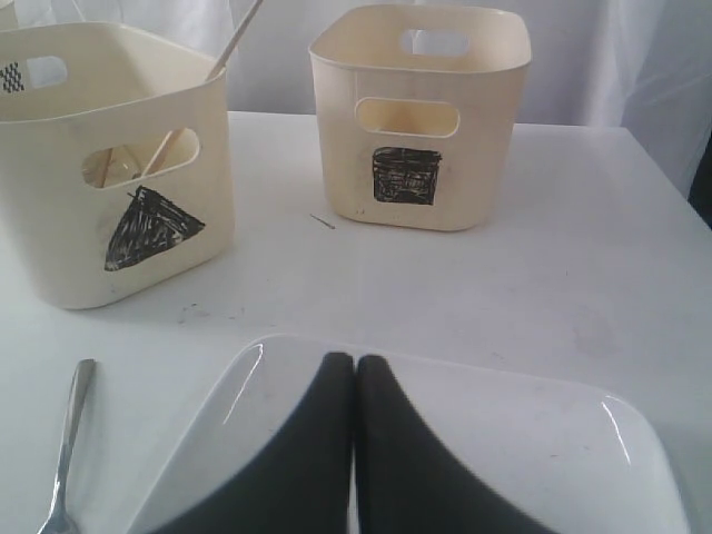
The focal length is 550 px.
[request] i need the depth for pixel column 100, row 170
No need to be exact. Spell it out.
[reply] fifty-five centimetres
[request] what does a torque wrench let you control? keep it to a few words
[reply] how tightly a bolt is turned
[request] Depth estimate for pixel column 147, row 27, please. No need to be exact. Spell it out.
[reply] seventy-seven centimetres
[request] Of pixel column 638, row 56 and pixel column 259, row 285, which one is farther from the camera?
[reply] pixel column 638, row 56
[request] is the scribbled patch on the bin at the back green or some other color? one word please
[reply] black
[request] Tell me: the spot at column 524, row 445 or pixel column 483, row 78, which is nearer the camera?
[reply] the spot at column 524, row 445
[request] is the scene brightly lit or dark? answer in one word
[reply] bright
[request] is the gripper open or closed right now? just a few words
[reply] it looks closed
